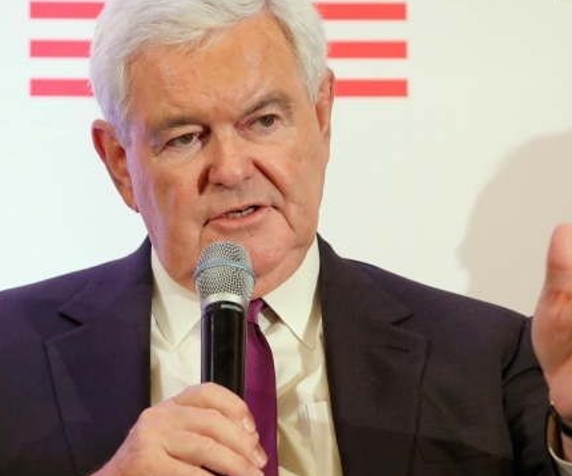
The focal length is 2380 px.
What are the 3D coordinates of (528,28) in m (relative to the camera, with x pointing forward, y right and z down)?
(6.09, 0.62, -0.53)

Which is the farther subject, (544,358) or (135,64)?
(135,64)

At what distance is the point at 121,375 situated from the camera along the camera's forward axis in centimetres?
481

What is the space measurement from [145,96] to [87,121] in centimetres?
120

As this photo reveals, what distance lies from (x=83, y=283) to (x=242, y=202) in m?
0.73

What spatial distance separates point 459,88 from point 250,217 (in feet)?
4.77

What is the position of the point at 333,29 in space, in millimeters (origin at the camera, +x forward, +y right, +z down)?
(6135, 122, -536)

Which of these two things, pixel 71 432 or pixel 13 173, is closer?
pixel 71 432

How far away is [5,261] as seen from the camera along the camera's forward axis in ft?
19.7

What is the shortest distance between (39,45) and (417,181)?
1.02 metres

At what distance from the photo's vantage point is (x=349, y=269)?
522 centimetres

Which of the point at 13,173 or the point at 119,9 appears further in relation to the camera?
the point at 13,173

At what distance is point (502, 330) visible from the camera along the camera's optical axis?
197 inches

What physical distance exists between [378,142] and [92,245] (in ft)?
2.53

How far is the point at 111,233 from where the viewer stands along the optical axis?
605 cm

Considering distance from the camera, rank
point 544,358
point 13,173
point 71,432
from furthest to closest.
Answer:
point 13,173 → point 71,432 → point 544,358

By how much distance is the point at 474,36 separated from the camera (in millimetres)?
6080

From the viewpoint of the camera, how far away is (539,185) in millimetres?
6031

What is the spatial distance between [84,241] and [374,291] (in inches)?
46.3

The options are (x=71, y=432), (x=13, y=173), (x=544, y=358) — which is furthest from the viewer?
(x=13, y=173)

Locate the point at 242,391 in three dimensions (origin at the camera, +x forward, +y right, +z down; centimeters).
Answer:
(360, -7, 23)

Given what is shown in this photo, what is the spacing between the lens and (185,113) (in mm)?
4772

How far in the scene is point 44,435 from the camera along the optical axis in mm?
4710
